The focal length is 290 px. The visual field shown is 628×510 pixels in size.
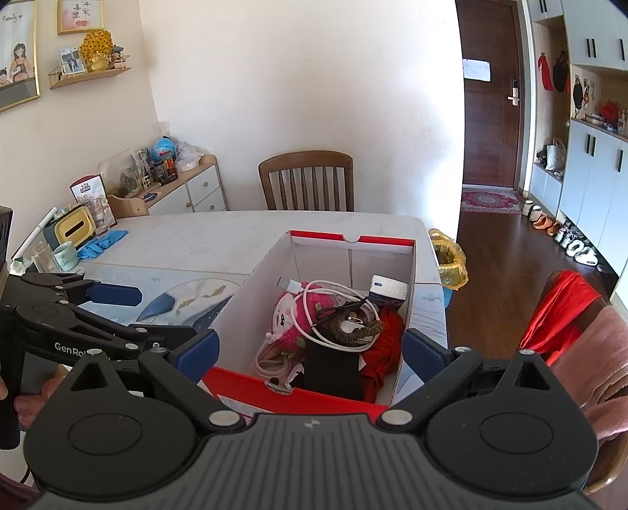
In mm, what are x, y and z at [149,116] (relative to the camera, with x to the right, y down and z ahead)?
(-961, -861, 1384)

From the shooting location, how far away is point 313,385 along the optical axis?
31.4 centimetres

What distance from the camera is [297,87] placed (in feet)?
4.054

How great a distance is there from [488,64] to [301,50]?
2.259 meters

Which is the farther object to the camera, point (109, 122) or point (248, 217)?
point (109, 122)

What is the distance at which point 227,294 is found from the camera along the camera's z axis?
0.563 metres

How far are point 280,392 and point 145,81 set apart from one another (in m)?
1.845

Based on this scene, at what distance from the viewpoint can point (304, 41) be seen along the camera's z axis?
1091mm

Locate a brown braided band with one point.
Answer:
(355, 334)

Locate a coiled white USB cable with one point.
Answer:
(327,289)

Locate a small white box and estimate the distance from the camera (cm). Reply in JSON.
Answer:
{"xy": [389, 286], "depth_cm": 40.2}

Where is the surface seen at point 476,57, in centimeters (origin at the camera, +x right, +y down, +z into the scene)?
(163.6, -203.2, 204.4)

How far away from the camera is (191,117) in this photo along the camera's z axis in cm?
142.5

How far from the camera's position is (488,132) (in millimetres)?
2452

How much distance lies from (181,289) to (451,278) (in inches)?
46.87

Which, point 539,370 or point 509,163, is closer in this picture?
point 539,370

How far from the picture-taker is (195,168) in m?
1.467

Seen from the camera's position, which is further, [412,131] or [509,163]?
[509,163]

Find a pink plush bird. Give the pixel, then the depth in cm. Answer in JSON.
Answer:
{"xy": [282, 315], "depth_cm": 36.8}

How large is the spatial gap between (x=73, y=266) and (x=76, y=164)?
0.561 metres

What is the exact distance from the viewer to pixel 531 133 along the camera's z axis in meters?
2.136
